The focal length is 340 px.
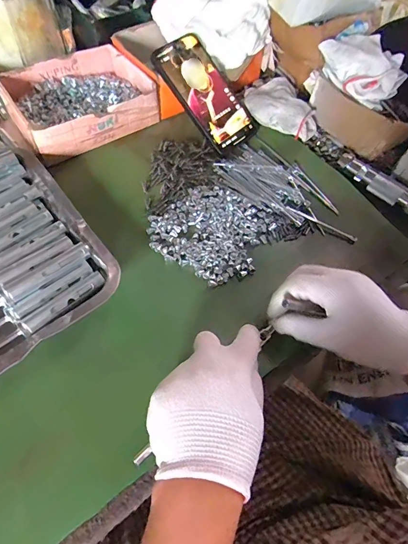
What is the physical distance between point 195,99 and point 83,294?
0.952 feet

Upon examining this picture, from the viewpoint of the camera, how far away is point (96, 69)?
19.48 inches

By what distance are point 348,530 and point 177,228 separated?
1.052 feet

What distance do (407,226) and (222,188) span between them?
0.234 meters

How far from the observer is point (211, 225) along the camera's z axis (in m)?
0.400

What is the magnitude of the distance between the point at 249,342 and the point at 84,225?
8.22 inches

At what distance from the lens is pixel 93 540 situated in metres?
0.261

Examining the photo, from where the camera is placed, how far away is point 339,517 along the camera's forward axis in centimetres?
34.5

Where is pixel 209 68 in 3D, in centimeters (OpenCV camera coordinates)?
(0.7, -27.1, 45.0)

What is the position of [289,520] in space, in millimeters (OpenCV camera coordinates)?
(88, 257, 356)

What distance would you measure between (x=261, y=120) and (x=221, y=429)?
407 mm

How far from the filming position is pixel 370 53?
393mm

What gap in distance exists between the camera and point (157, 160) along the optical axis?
0.440 meters

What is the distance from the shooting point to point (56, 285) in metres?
0.334

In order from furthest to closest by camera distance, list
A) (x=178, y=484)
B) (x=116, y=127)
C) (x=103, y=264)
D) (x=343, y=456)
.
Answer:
1. (x=116, y=127)
2. (x=343, y=456)
3. (x=103, y=264)
4. (x=178, y=484)

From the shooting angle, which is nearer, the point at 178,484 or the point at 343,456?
the point at 178,484

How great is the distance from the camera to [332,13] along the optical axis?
0.429 meters

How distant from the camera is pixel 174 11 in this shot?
1.556 feet

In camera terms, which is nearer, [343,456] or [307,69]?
[343,456]

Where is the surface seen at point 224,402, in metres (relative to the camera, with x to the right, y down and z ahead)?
(0.014, 0.091, 0.238)

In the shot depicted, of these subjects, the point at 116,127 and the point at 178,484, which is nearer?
the point at 178,484

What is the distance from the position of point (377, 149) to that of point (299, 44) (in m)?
0.178

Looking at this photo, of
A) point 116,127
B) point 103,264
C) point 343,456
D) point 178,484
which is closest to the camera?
point 178,484
